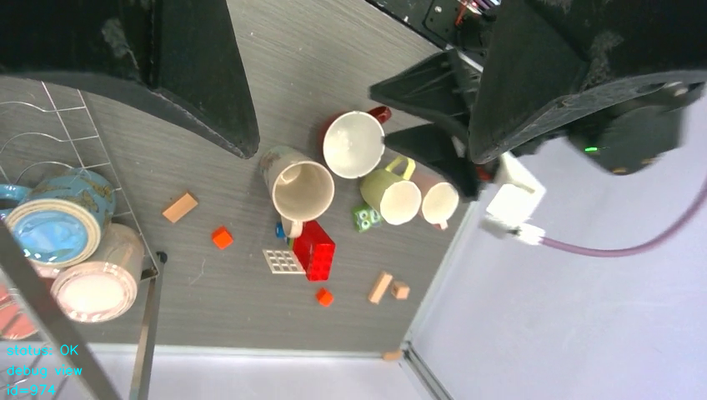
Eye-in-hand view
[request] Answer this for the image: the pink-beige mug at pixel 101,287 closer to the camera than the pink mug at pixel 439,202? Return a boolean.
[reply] True
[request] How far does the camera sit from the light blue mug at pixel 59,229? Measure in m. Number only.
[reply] 0.383
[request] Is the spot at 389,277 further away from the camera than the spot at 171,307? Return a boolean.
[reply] True
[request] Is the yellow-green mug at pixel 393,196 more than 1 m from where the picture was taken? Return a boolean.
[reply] False
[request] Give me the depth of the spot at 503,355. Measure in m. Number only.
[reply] 0.797
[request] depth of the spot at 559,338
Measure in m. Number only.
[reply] 0.708
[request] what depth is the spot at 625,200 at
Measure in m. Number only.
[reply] 0.677
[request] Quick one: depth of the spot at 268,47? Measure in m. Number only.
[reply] 0.562
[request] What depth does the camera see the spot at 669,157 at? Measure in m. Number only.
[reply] 0.636
